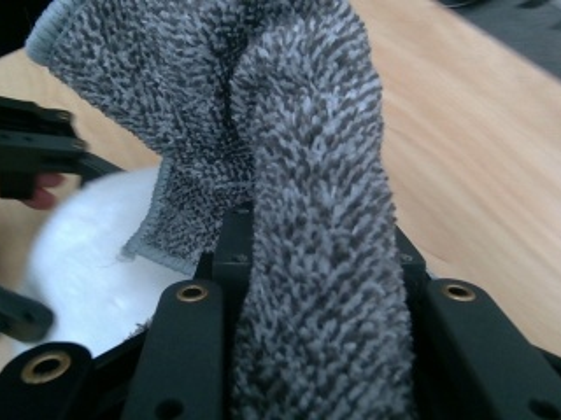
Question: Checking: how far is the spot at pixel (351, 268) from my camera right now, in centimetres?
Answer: 6.8

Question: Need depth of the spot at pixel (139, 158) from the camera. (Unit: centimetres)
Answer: 30.0

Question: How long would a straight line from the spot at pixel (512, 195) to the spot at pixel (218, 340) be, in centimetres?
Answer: 27.1

